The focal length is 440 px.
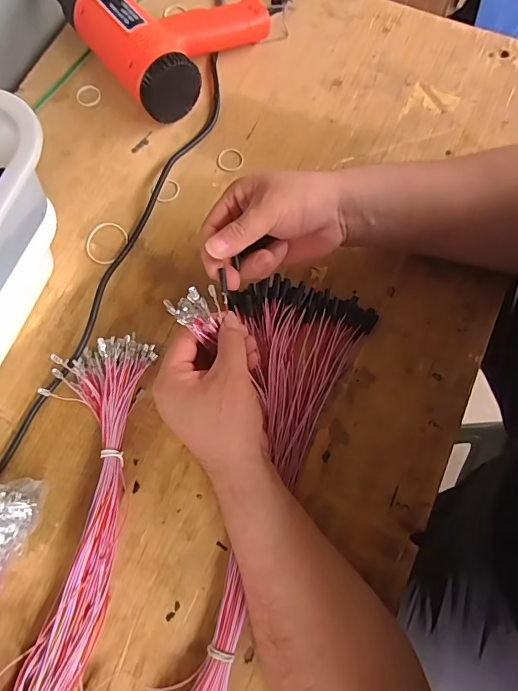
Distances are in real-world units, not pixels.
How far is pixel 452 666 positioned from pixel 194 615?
260 mm

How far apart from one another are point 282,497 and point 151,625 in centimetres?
16.2

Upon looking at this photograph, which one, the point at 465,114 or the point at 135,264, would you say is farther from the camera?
the point at 465,114

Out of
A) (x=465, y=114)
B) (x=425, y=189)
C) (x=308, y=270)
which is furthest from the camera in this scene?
(x=465, y=114)

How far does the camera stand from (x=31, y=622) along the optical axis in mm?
364

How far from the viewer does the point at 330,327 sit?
42.9cm

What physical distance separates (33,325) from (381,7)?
1.849 ft

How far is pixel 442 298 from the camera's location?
1.446 feet

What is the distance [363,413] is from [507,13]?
64.68 inches

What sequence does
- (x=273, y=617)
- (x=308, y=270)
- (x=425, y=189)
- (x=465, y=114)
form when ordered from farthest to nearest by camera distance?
(x=465, y=114) > (x=308, y=270) > (x=425, y=189) > (x=273, y=617)

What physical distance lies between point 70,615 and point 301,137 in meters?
0.520

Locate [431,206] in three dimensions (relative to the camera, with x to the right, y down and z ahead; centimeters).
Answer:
(14.9, -12.0, 38.1)

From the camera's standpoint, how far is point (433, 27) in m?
0.548

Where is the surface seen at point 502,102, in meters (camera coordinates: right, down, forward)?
(0.280, -0.279, 0.509)

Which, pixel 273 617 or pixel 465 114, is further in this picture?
pixel 465 114

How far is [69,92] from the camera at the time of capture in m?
0.528

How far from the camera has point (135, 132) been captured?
0.508 metres

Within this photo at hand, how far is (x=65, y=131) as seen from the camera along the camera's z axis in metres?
0.513

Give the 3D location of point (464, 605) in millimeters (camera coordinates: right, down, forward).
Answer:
(204, 258, 430)

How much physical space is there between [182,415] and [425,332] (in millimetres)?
254

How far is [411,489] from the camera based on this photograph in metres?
0.389

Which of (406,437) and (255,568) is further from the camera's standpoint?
(406,437)

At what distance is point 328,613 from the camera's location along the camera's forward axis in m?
0.304
